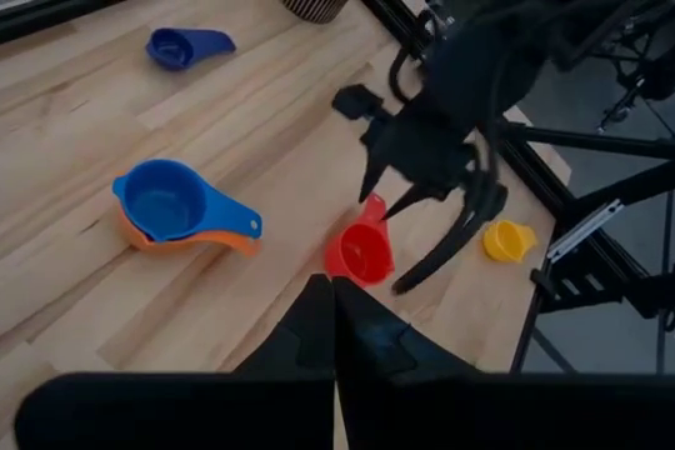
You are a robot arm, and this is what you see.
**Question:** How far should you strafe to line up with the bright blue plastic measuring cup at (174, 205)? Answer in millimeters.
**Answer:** left 133

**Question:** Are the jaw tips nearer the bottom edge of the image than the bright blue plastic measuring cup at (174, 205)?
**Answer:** yes

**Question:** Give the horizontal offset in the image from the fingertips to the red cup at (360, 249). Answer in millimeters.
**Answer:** right 67

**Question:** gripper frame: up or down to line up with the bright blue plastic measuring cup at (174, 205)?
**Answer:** down

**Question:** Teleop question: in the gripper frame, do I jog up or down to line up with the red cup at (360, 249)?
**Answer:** down

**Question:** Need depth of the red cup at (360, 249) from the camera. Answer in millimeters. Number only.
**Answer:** 505

